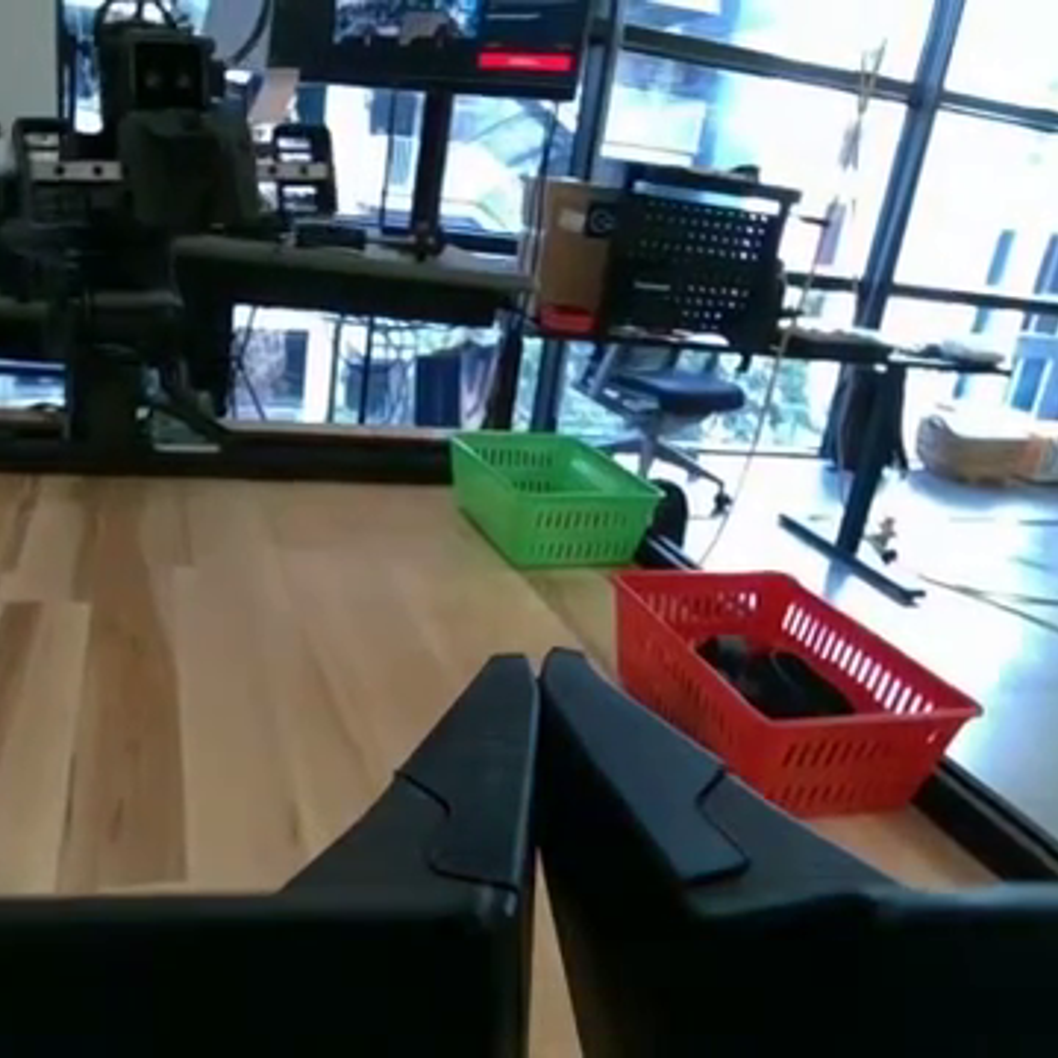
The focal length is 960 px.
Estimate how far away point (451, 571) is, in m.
0.62
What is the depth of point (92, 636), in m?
0.48
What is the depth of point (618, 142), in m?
3.72
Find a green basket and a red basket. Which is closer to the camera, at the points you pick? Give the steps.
Green basket: at (562, 509), depth ≈ 62.7 cm
Red basket: at (830, 765), depth ≈ 39.4 cm
Comparison: 39.4 < 62.7
Answer: red basket
